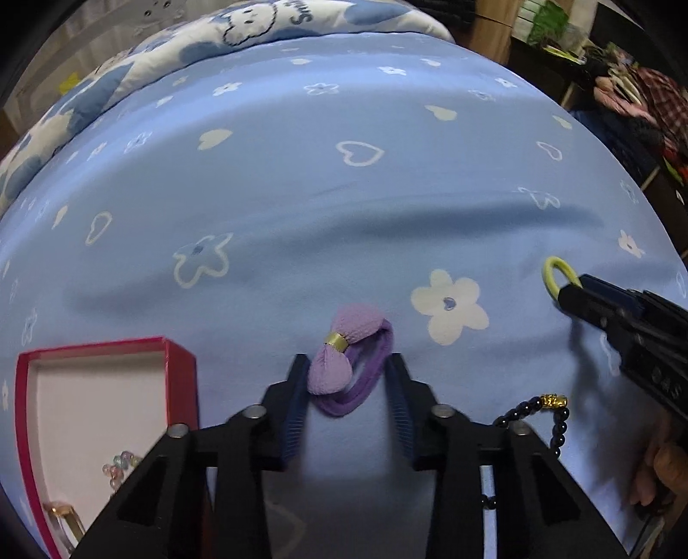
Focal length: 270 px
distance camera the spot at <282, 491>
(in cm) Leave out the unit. 8.3
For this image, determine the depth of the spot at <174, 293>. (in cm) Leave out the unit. 11.7
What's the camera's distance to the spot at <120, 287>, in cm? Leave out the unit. 11.8
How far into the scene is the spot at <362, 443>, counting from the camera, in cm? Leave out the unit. 9.2
